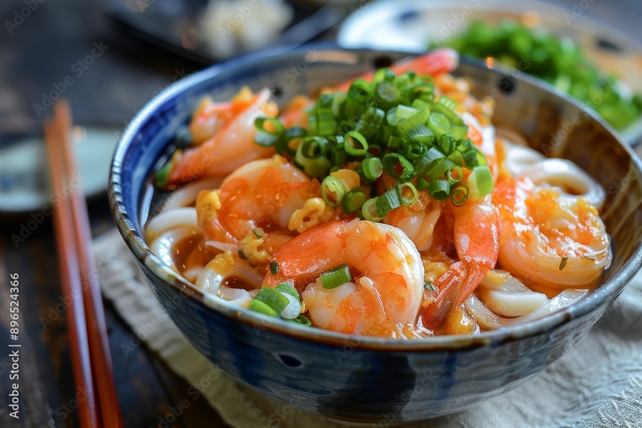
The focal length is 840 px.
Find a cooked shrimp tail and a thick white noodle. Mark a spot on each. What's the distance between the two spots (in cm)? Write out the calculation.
Cooked shrimp tail: at (470, 256), depth ≈ 27.2 cm
Thick white noodle: at (538, 312), depth ≈ 26.6 cm
Offset in the image plane ≈ 2.7 cm
Depth offset = 27.2 - 26.6 = 0.6 cm
Straight-line distance = √(offset in the image plane² + depth offset²) = √(2.7² + 0.6²) = 2.8 cm
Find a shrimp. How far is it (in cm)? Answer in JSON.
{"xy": [370, 273], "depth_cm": 26.1}
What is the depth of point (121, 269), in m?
0.354
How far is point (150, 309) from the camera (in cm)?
33.7
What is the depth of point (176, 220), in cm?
30.6
